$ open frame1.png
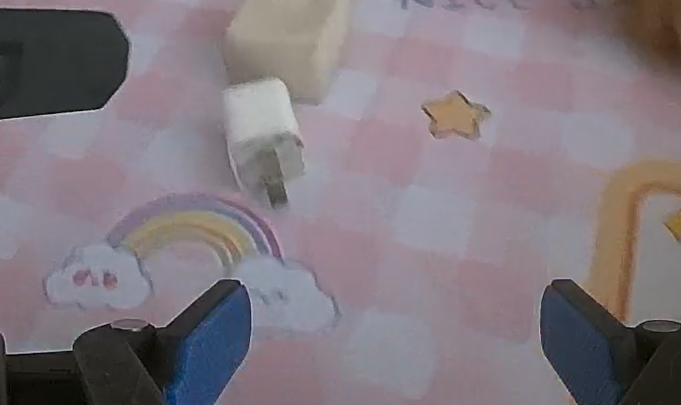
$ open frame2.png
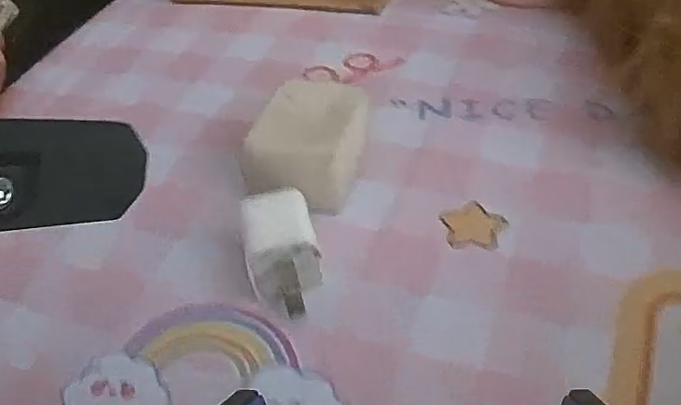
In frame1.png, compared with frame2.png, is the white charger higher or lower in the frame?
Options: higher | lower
higher
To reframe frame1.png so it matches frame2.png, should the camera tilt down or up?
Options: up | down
up
